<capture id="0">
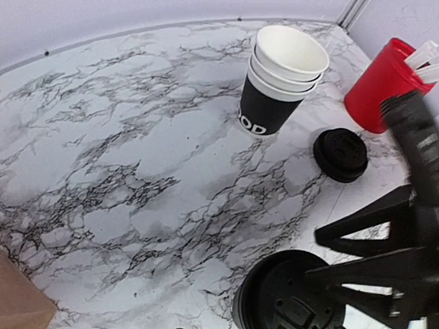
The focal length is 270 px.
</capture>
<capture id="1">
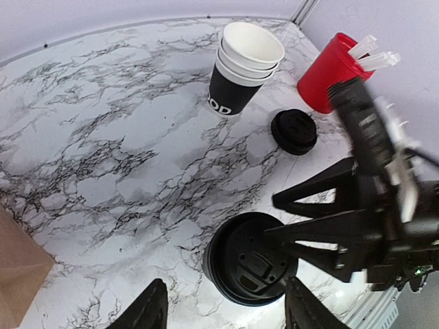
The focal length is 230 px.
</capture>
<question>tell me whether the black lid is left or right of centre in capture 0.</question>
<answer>right</answer>
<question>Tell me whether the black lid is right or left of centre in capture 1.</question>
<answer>right</answer>
